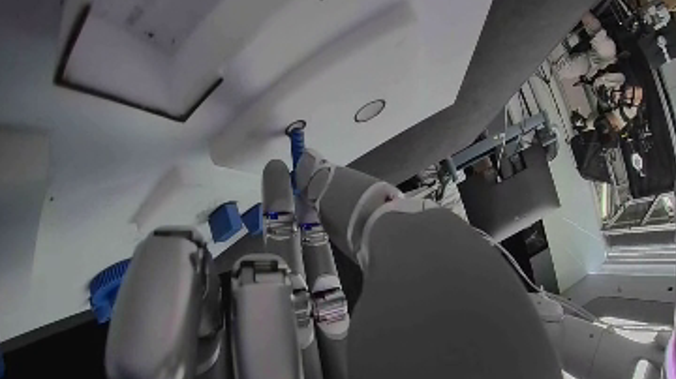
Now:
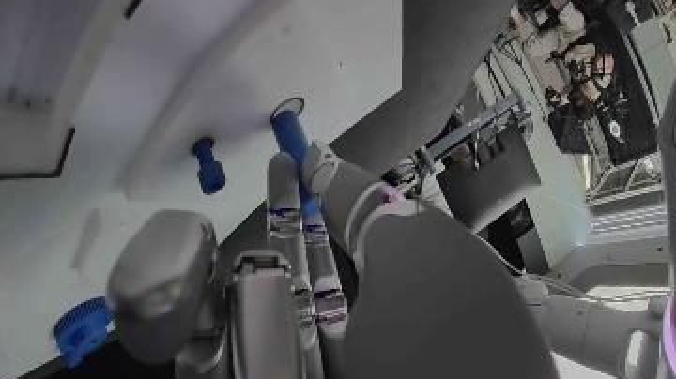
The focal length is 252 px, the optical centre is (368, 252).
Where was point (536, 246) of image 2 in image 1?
[547, 269]
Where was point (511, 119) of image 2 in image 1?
[536, 137]
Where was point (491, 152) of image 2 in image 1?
[513, 168]
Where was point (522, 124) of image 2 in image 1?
[547, 145]
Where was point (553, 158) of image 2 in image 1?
[573, 182]
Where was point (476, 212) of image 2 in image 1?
[493, 226]
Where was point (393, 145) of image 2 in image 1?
[428, 152]
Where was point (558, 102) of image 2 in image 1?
[583, 127]
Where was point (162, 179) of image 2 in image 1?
[252, 150]
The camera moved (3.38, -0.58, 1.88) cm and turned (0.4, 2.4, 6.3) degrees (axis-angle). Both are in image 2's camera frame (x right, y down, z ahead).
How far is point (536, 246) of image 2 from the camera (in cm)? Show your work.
Same point in image 1: (547, 269)
Lens distortion: too large to triangulate
Depth ≈ 263.5 cm
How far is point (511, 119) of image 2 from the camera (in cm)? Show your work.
Same point in image 1: (536, 137)
Lens distortion: too large to triangulate
Depth ≈ 131.2 cm
